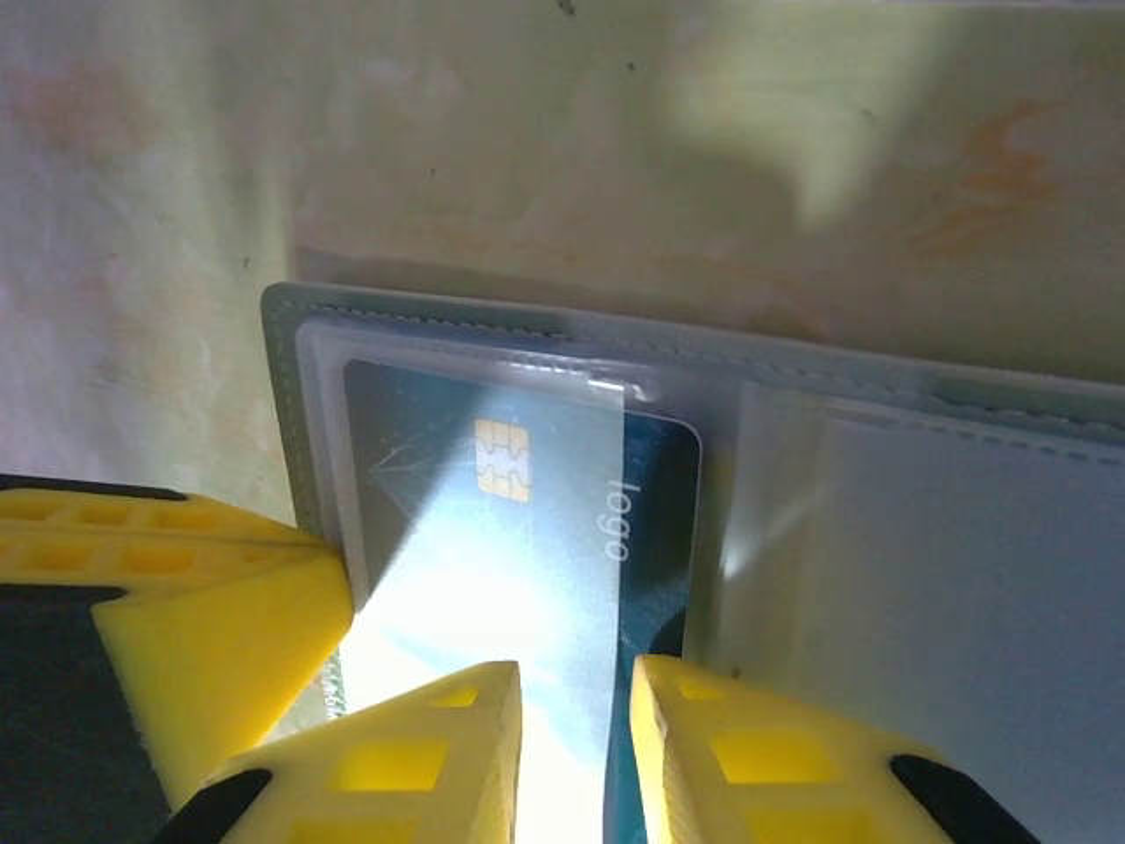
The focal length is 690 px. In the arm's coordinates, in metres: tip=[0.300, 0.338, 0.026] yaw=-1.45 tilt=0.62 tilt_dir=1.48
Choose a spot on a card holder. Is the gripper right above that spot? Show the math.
Card holder: at (907, 567)
Where the gripper would land: (596, 675)
Error right in the image ≈ 0.036 m
Error up in the image ≈ 0.026 m
Image right, in the arm's axes = (cos(yaw), sin(yaw)) = (cos(-1.45), sin(-1.45)) = (0.121, -0.993)
Image up, in the arm's axes = (-sin(yaw), cos(yaw)) = (0.993, 0.121)
Move = error right · image right + error up · image up = 0.036 · (0.121, -0.993) + 0.026 · (0.993, 0.121) = (0.030, -0.033) m
Goal = tip + move = (0.300, 0.338) + (0.030, -0.033) = (0.330, 0.305) m
Distance to move = √(0.030² + (-0.033)²) = 0.045 m
Lined up (within 0.02 m)? 0.045 ≥ 0.02, so no
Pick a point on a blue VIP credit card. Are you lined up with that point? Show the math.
Blue VIP credit card: at (529, 514)
Where the gripper would land: (596, 675)
Error right in the image ≈ -0.009 m
Error up in the image ≈ 0.023 m
Image right, in the arm's axes = (cos(yaw), sin(yaw)) = (cos(-1.45), sin(-1.45)) = (0.121, -0.993)
Image up, in the arm's axes = (-sin(yaw), cos(yaw)) = (0.993, 0.121)
Move = error right · image right + error up · image up = -0.009 · (0.121, -0.993) + 0.023 · (0.993, 0.121) = (0.022, 0.012) m
Goal = tip + move = (0.300, 0.338) + (0.022, 0.012) = (0.322, 0.350) m
Distance to move = √(0.022² + 0.012²) = 0.025 m
Lined up (within 0.02 m)? 0.025 ≥ 0.02, so no
